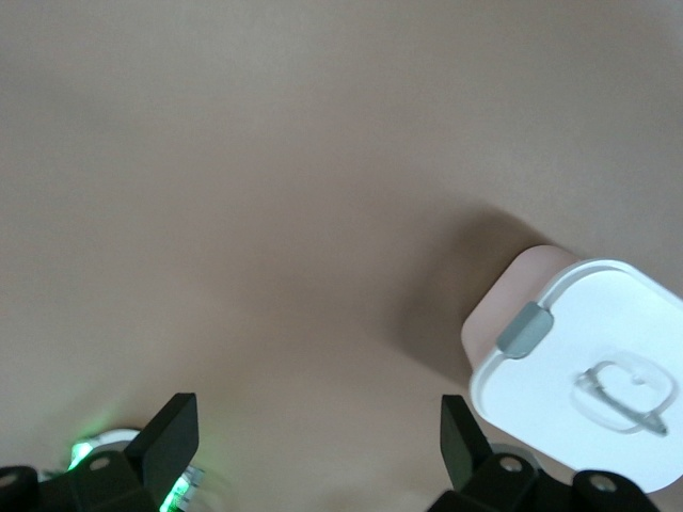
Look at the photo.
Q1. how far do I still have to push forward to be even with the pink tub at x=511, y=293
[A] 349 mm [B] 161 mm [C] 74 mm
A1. A

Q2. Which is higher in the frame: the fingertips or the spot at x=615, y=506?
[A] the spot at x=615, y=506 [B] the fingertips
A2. B

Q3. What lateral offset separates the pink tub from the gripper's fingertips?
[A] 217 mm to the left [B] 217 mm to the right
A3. B

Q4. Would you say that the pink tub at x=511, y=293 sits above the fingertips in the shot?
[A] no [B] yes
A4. B

